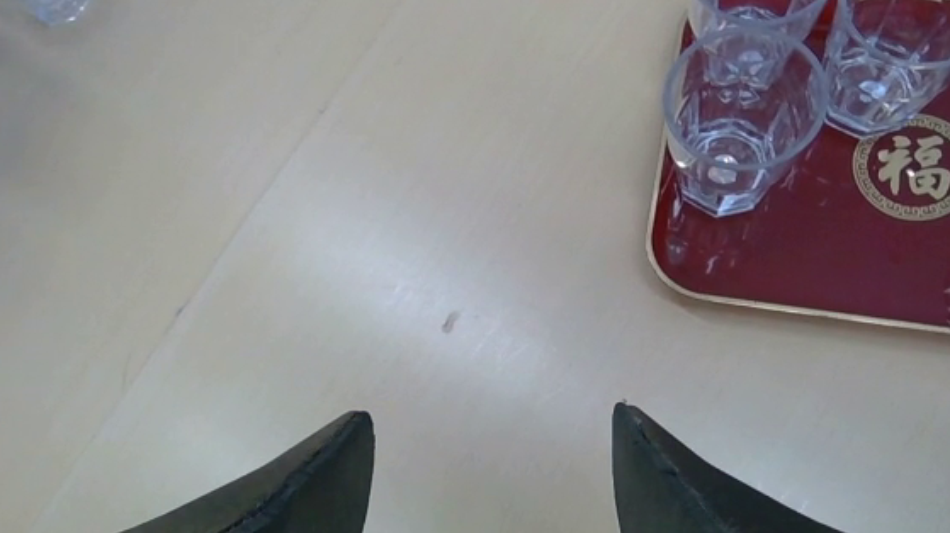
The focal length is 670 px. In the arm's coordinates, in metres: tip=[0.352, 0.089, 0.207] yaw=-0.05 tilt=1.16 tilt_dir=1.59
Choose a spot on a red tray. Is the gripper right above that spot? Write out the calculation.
Red tray: pixel (838, 246)
Going straight down, the gripper lands at: (568, 479)
Error right in the picture: about 0.133 m
Error up in the picture: about 0.103 m
Picture right, in the arm's axes = (cos(yaw), sin(yaw)) = (cos(-0.05), sin(-0.05)) = (0.999, -0.050)
Picture up, in the arm's axes = (-sin(yaw), cos(yaw)) = (0.050, 0.999)
Move = error right * picture right + error up * picture up = 0.133 * (0.999, -0.050) + 0.103 * (0.050, 0.999) = (0.138, 0.096) m
Goal = tip + move = (0.352, 0.089) + (0.138, 0.096) = (0.490, 0.185) m
Distance to move = sqrt(0.138^2 + 0.096^2) = 0.168 m
Lined up (within 0.02 m)? 0.168 >= 0.02, so no
